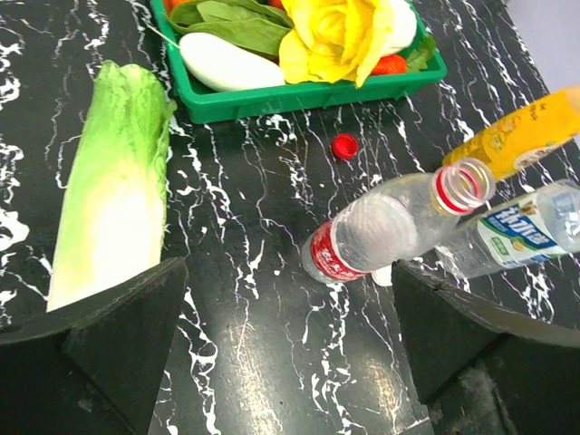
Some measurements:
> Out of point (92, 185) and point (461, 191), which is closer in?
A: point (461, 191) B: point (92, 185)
A
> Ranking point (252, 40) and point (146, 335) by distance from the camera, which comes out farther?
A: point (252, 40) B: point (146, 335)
A
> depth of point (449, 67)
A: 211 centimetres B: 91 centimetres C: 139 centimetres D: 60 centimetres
D
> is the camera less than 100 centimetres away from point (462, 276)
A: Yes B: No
A
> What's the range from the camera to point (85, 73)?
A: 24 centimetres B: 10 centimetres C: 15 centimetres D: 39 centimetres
D
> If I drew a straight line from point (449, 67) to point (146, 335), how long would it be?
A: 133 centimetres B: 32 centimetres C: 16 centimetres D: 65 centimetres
D
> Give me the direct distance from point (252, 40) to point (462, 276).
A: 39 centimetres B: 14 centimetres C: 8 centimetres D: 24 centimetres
A
